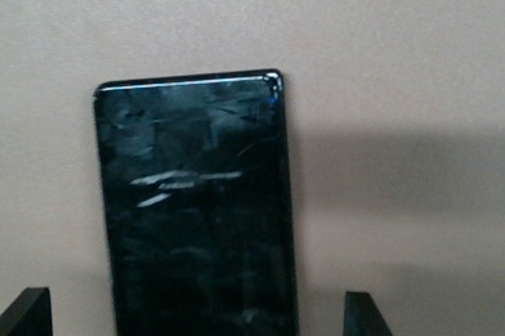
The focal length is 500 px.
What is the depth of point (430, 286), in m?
0.19
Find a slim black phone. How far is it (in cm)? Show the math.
Position in the image: (193, 146)
Endpoints: (112, 260), (293, 248)
Size in the image = √((293 - 112)² + (260 - 248)²) = 181 px
Physical size ≈ 7.1 cm
Depth = focal length · physical size / size in the image = 500 · 7.1 / 181 = 19.6 cm
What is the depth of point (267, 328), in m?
0.19
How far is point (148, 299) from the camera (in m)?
0.20
